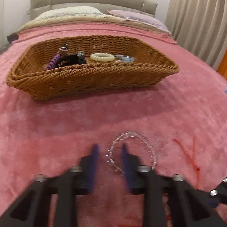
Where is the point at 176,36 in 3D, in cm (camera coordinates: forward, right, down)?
(158.7, 118.4, -145.4)

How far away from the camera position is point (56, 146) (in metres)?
0.115

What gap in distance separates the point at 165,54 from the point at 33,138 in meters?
0.613

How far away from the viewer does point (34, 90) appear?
4.90 inches

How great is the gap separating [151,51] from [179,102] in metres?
0.136

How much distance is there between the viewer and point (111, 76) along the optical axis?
15.7cm

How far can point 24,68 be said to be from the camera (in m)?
0.140

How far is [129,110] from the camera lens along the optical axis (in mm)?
169

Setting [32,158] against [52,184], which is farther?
[32,158]

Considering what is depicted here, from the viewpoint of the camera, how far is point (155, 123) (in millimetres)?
160

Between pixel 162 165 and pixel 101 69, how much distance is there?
13.4 cm

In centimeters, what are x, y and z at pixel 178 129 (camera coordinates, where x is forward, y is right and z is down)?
(16.0, 10.1, 2.3)

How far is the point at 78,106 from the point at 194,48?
2070 mm

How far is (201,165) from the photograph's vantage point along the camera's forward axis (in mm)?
121

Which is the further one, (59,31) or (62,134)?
(59,31)

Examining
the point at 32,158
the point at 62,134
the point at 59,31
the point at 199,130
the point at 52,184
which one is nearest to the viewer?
the point at 52,184

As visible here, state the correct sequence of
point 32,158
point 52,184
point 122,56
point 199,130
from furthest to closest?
1. point 122,56
2. point 199,130
3. point 32,158
4. point 52,184

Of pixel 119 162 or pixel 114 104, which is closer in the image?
pixel 119 162

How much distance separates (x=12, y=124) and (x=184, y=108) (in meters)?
0.297

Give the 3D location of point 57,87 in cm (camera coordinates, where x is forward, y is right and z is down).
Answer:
(14.1, -7.5, -3.5)

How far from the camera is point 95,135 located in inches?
5.24

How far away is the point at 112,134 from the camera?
137mm

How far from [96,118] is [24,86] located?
103 millimetres
